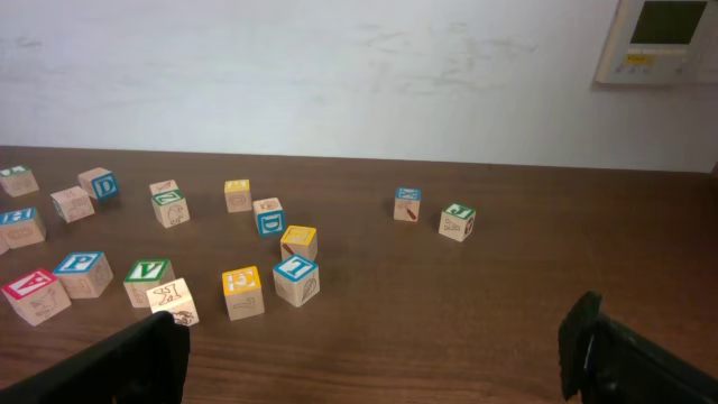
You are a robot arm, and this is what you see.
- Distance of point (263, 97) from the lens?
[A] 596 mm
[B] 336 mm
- [A]
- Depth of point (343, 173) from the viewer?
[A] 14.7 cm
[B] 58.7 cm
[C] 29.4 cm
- [B]
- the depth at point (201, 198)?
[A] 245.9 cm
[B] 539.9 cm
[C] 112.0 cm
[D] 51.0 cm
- [D]
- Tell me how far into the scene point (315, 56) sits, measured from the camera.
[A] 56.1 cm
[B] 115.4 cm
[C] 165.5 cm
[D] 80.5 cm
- [A]
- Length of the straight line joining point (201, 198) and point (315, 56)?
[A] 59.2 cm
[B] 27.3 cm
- [B]
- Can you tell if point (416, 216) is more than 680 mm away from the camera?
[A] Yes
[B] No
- [B]
